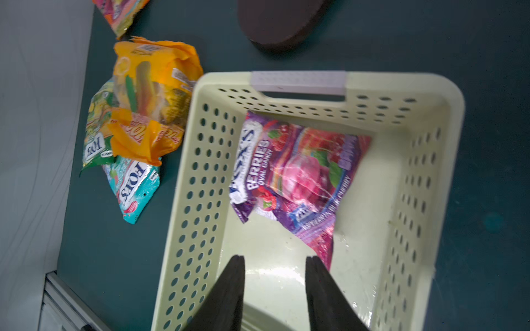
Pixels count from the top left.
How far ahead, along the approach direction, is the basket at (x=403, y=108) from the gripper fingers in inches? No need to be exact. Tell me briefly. Approx. 3 inches.
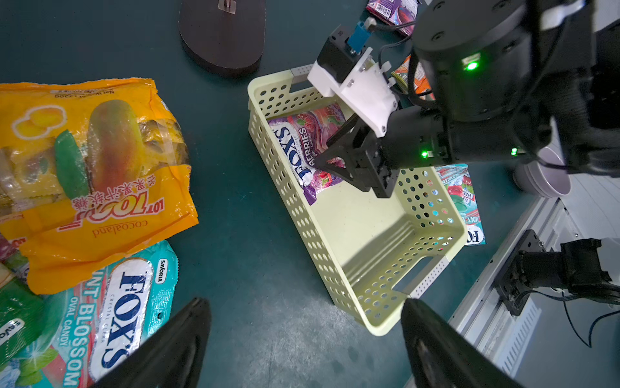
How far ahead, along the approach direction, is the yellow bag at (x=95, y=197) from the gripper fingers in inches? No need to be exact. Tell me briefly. Approx. 4 inches.
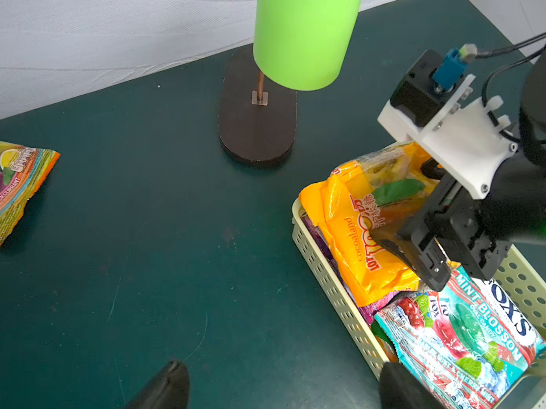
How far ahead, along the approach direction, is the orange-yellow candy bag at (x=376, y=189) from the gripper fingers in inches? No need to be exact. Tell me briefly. Approx. 8 inches.
